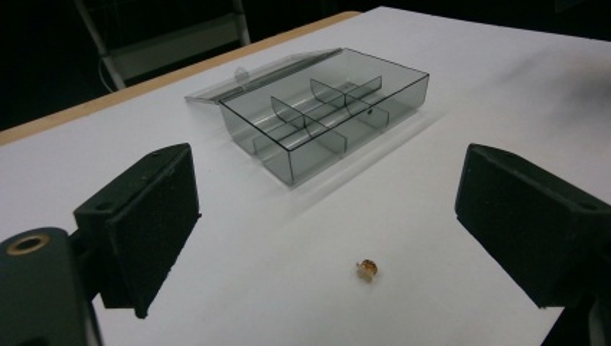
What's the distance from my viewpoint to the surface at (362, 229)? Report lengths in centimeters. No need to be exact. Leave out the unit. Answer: 24
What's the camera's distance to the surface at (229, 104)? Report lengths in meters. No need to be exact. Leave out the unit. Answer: 0.33
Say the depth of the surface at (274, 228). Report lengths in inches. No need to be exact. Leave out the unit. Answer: 10
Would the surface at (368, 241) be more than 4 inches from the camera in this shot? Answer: Yes.
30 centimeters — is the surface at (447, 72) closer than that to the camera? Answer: No.
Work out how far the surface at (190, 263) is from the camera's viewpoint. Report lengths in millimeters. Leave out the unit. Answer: 229
